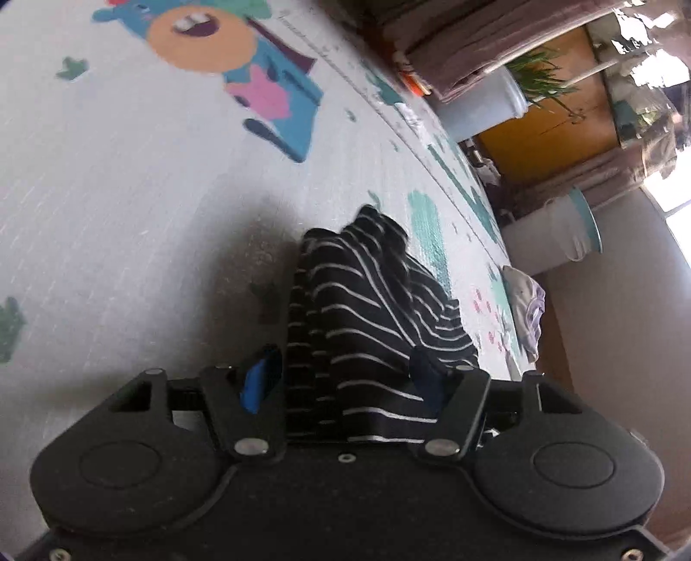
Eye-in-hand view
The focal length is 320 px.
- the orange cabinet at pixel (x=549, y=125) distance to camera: 1.367 m.
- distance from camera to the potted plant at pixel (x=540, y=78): 1.072 m.
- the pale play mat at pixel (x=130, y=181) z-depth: 0.129 m.
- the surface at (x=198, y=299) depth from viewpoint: 0.142 m.
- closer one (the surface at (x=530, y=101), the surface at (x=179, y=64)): The surface at (x=179, y=64).
